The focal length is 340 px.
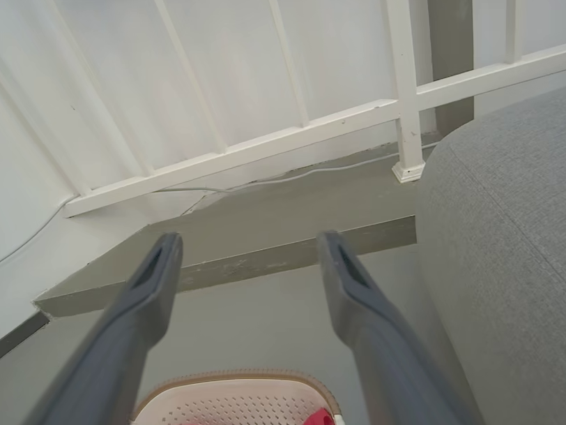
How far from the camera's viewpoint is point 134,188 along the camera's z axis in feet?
2.566

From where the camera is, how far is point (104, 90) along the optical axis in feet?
2.157

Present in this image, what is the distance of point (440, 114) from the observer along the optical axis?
893 mm

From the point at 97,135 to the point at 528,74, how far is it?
36.77 inches

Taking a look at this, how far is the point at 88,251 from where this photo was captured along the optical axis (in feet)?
2.881

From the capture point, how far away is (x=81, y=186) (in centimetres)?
79.3

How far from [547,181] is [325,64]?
2.271 feet

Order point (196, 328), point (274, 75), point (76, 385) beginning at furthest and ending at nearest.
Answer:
1. point (274, 75)
2. point (196, 328)
3. point (76, 385)

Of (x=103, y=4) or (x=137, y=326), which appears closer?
(x=137, y=326)

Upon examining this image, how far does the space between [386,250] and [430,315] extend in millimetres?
165

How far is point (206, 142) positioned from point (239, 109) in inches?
5.18

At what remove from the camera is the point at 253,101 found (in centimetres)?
92.1

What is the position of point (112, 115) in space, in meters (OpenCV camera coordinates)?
(-0.359, -0.207, 0.681)

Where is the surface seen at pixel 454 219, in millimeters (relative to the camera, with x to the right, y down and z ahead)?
(164, 7, 351)

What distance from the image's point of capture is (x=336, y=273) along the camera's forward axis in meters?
0.089

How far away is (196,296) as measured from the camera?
0.763 meters

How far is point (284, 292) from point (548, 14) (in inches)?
28.69

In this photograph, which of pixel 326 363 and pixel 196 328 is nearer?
pixel 326 363

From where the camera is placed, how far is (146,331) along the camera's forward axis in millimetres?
76

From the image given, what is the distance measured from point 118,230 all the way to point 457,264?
859 mm

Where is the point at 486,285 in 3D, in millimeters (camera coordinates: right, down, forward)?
(163, 59, 294)

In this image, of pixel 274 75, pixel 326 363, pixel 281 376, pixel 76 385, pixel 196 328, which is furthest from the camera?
pixel 274 75
